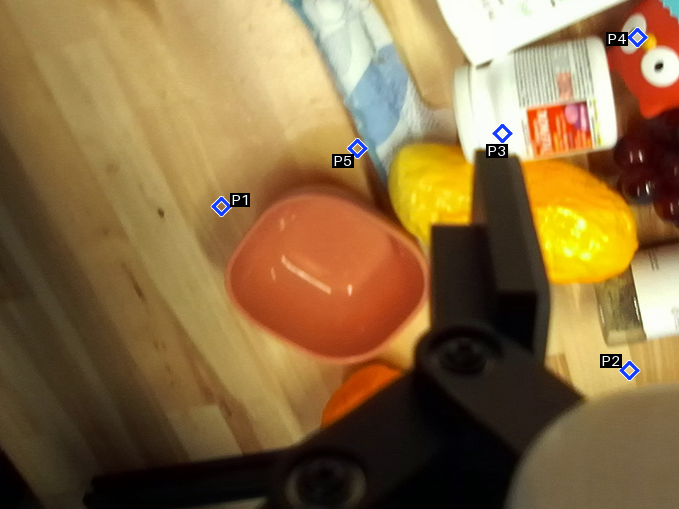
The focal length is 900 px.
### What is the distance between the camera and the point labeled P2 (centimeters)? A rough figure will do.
50 cm.

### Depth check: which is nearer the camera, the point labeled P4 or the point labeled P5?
The point labeled P4.

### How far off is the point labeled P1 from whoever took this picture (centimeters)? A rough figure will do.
48 cm.

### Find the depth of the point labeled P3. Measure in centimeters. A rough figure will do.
38 cm.

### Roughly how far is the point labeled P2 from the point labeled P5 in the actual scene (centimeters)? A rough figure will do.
20 cm.

